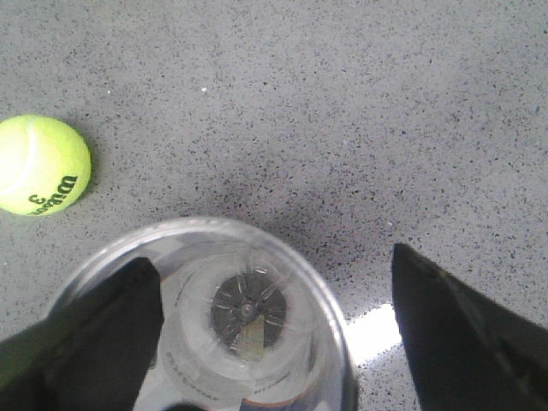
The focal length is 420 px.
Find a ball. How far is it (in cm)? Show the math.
Position in the image: (44, 156)
Edges: (45, 117), (45, 214)
Apparent span = 214 - 117 = 97 px
Actual span ≈ 6.3 cm
Distance = focal length · actual span / apparent span = 420 · 6.3 / 97 = 27.3 cm
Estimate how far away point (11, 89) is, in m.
0.331
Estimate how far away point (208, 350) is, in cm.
29.2
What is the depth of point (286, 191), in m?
0.315
